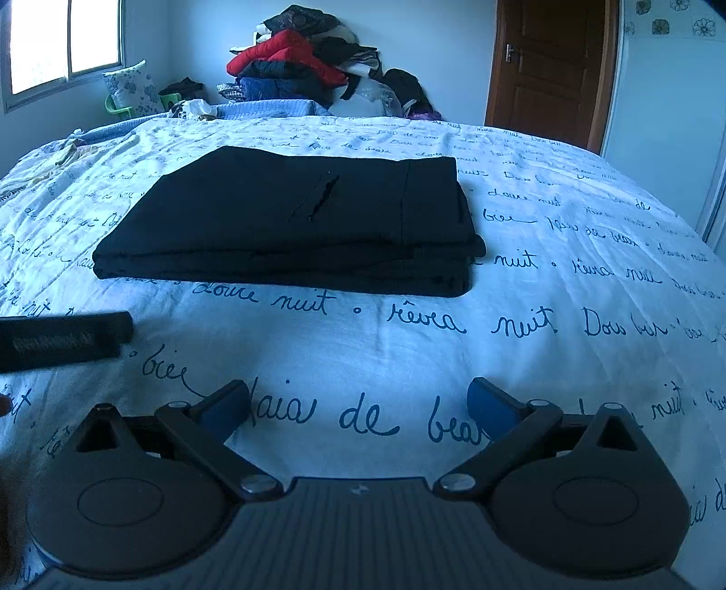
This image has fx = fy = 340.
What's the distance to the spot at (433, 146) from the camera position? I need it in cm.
Roughly 47.2 centimeters.
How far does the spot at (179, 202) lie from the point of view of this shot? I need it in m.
I'd say 0.236 meters.
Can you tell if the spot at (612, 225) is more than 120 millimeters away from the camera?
Yes.
